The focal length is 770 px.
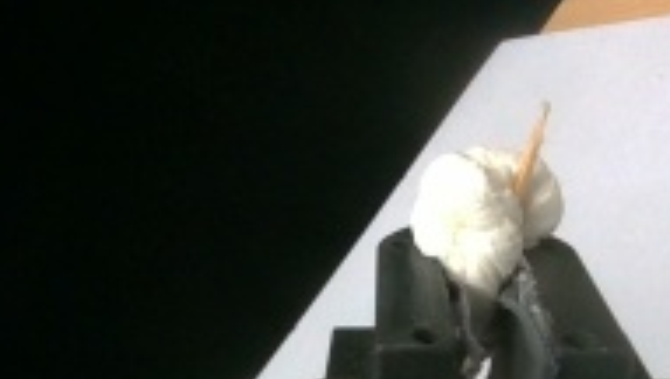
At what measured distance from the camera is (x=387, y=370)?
0.263 feet

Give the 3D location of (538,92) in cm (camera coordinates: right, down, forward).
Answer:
(12.5, -5.8, 46.3)

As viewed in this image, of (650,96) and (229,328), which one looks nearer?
(650,96)

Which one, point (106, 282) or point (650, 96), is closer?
point (650, 96)

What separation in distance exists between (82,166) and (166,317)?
0.633 feet

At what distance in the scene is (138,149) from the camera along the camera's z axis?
87.8 centimetres

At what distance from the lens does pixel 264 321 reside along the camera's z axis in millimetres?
927

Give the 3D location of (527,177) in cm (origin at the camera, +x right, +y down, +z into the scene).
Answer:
(2.9, -0.2, 11.1)

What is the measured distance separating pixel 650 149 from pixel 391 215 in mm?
191

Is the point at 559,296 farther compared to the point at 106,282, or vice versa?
the point at 106,282

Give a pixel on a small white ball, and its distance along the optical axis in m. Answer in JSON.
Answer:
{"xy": [489, 215], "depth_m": 0.102}

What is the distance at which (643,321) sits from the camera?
28.5cm

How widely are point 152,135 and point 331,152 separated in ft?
0.69

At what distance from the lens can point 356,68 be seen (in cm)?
96.1

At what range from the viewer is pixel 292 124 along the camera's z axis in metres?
0.93

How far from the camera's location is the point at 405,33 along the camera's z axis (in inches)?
38.75

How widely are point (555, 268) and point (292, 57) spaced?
85.7 cm

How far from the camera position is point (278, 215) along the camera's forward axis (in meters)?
0.93
